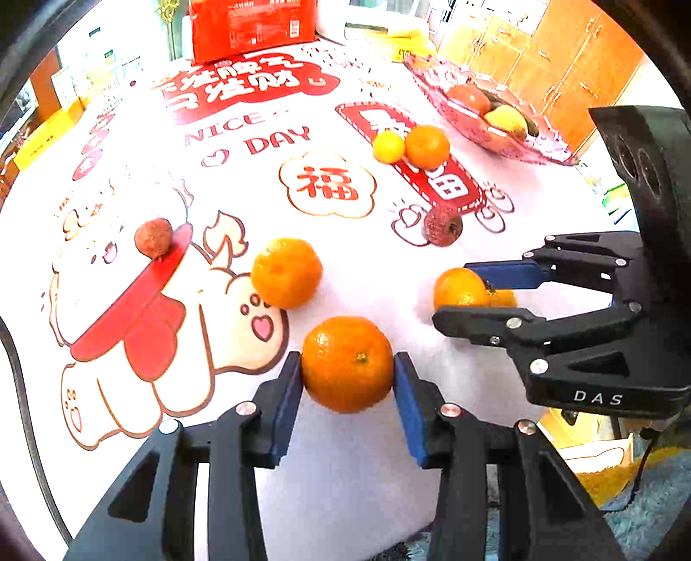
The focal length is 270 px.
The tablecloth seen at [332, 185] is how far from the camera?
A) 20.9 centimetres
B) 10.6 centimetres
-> A
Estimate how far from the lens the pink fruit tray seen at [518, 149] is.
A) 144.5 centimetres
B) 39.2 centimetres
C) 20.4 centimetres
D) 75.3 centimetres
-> C
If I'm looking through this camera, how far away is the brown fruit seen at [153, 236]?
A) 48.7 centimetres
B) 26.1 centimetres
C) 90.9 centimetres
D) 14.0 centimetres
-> D
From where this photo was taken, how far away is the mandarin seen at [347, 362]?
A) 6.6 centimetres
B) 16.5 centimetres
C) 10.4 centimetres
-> C
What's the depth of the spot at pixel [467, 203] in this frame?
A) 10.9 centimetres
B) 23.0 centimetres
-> B
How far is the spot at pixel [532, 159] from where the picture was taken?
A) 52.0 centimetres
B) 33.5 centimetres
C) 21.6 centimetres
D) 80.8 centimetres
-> C
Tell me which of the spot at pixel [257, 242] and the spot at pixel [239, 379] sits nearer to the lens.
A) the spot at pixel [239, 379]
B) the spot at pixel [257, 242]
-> A
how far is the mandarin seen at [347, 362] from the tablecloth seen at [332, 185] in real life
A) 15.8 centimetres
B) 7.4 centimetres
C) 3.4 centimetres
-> A
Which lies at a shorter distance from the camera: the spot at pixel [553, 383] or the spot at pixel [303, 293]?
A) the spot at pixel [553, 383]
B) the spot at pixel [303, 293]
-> A
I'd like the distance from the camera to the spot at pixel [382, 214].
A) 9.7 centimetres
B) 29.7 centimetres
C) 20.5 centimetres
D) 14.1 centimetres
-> C
